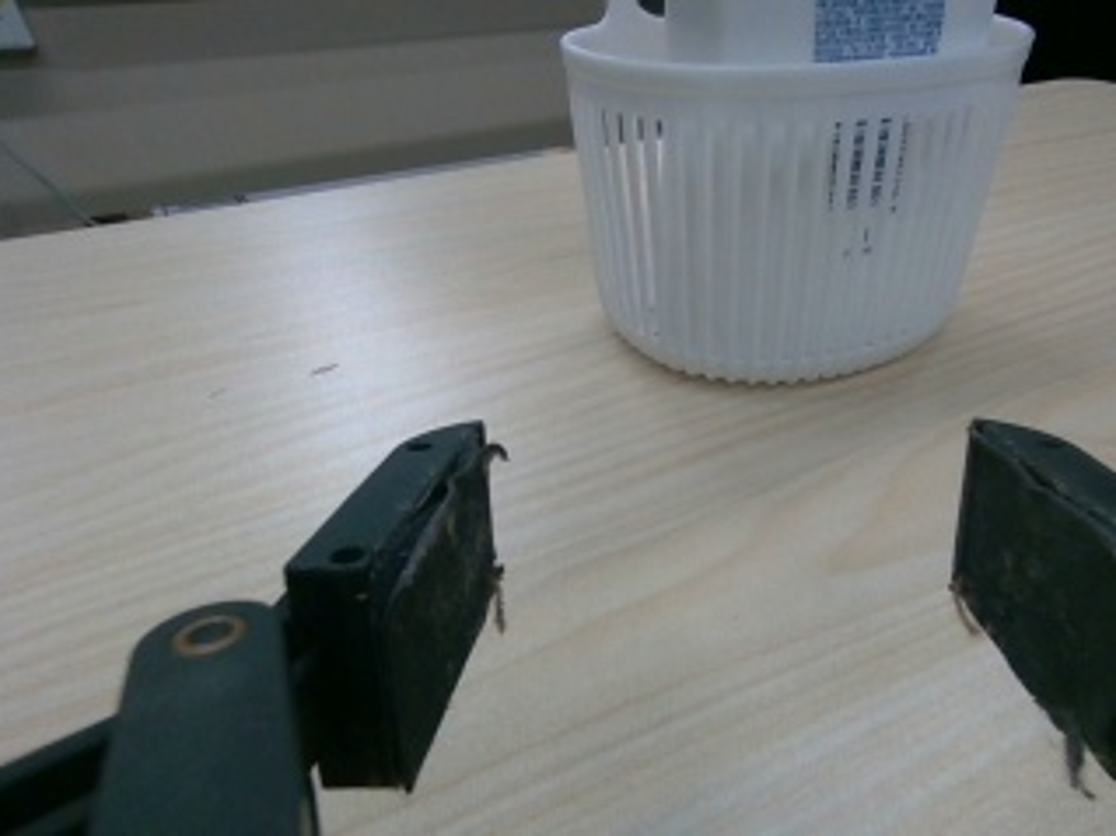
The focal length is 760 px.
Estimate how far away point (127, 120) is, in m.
1.318
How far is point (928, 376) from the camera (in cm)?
25.9
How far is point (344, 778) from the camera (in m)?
0.072
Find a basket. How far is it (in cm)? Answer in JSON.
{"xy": [799, 225], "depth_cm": 21.0}
